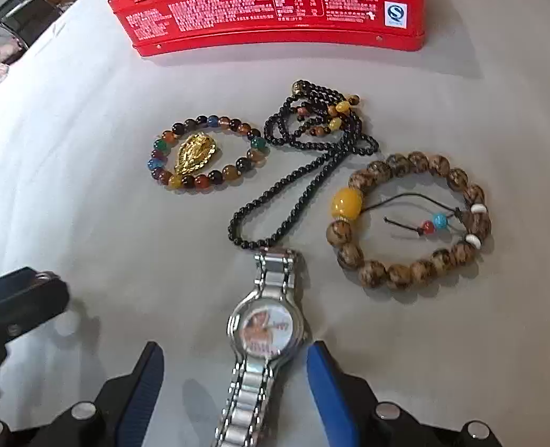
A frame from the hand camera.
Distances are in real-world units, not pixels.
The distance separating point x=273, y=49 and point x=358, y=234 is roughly 16.1 cm.
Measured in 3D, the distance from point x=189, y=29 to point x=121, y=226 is 17.3 cm.
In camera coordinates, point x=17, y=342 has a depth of 14.3 cm.
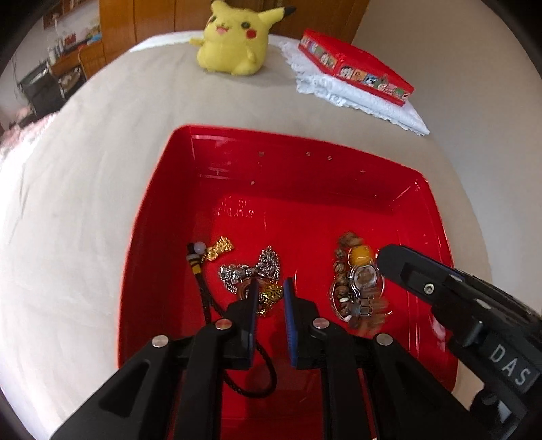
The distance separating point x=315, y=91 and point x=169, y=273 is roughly 38.0 cm.
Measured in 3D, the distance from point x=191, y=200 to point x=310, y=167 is 11.6 cm.
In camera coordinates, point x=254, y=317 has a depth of 8.7 cm.
